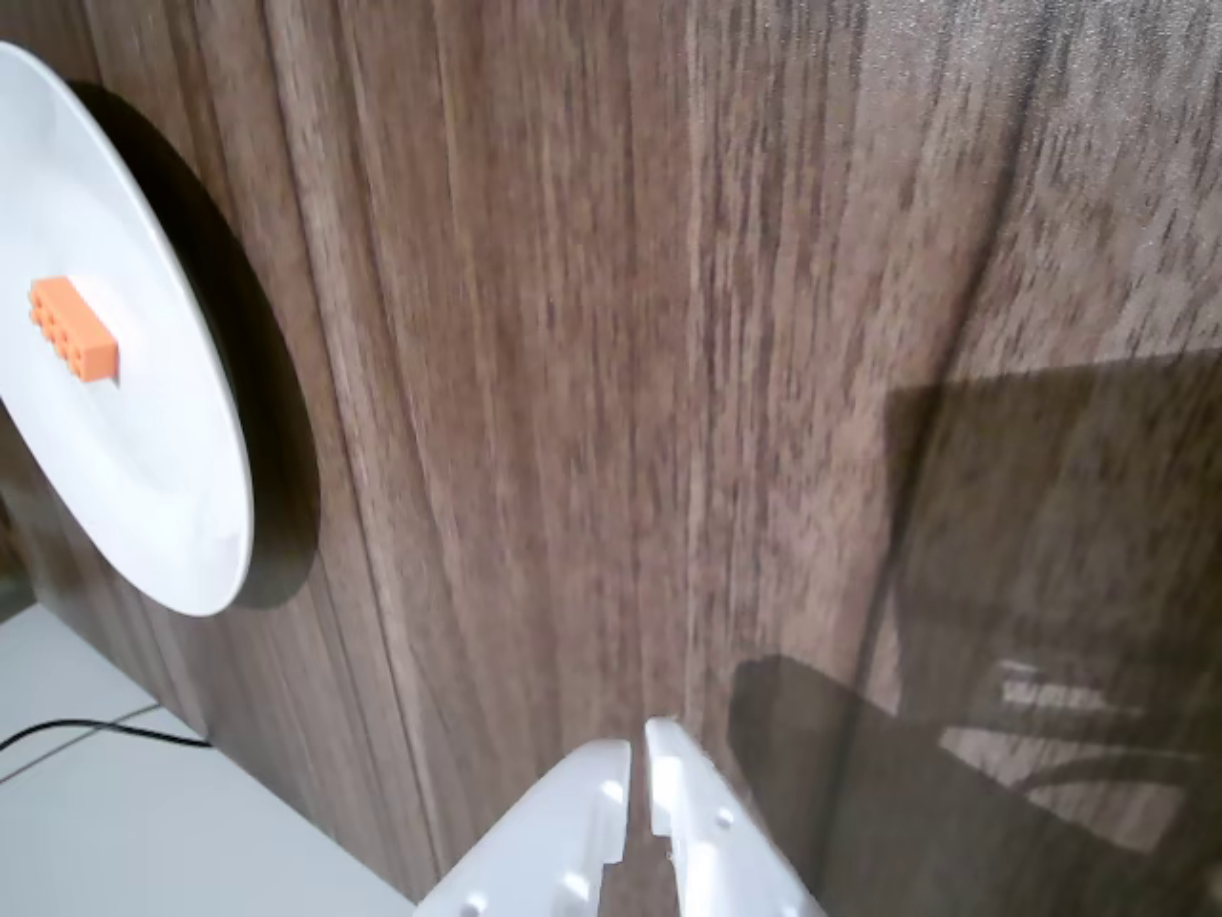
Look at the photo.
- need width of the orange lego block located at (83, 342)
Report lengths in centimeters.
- 1.7 centimeters.
